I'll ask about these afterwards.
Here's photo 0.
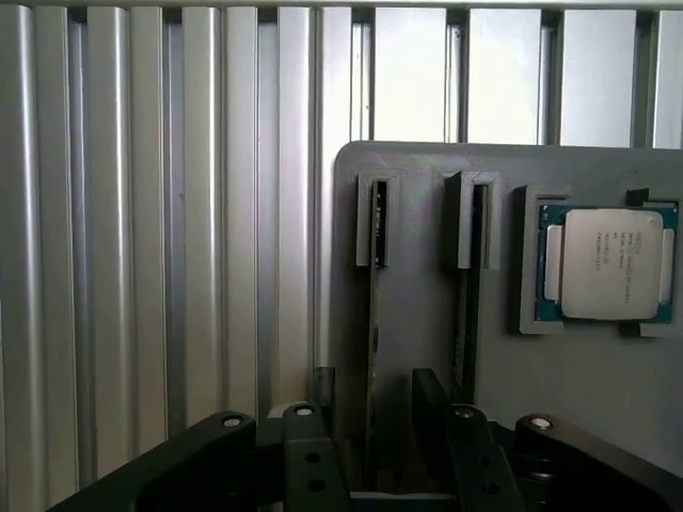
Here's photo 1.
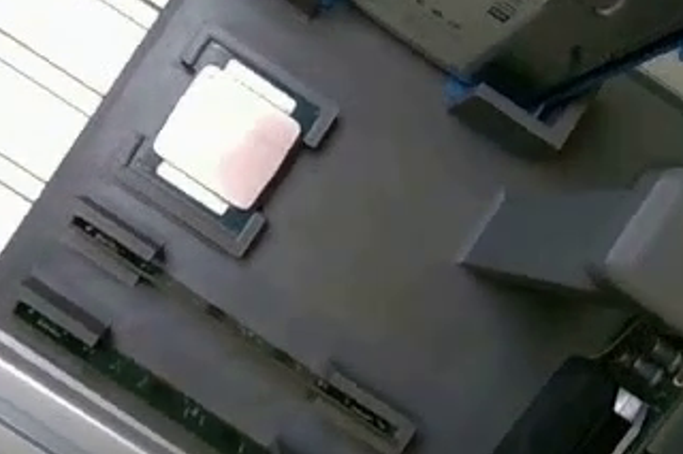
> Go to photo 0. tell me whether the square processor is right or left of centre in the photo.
right
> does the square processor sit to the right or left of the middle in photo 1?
left
